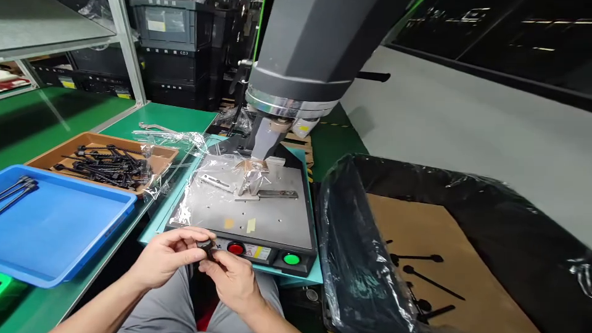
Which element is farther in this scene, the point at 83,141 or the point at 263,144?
the point at 83,141

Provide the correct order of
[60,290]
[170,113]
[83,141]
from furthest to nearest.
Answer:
[170,113] → [83,141] → [60,290]

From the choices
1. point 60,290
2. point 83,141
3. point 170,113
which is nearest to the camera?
point 60,290

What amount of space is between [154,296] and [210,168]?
45.5 centimetres

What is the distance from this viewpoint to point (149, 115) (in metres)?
0.887

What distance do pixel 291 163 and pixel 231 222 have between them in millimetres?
400

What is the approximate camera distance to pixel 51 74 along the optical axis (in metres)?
0.905

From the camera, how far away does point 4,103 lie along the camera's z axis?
45.3 cm

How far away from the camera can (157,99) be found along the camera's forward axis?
47.85 inches

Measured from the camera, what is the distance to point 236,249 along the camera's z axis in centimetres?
48.0

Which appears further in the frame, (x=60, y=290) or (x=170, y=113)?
(x=170, y=113)

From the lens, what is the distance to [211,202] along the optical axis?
0.517 m

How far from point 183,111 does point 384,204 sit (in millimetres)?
1139

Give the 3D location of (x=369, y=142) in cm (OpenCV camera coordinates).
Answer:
(80.2, -38.1, 277.8)

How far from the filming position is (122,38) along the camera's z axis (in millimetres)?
542

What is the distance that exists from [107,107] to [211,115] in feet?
2.699

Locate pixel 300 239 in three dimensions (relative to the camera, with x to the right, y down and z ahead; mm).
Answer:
(7, 248, 546)

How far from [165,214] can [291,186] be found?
0.422 meters

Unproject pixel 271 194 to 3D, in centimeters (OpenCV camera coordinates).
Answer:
(-7.3, 11.3, 61.2)

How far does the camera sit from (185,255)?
0.246 m

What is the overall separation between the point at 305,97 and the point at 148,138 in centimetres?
57.5

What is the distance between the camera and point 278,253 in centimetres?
52.6
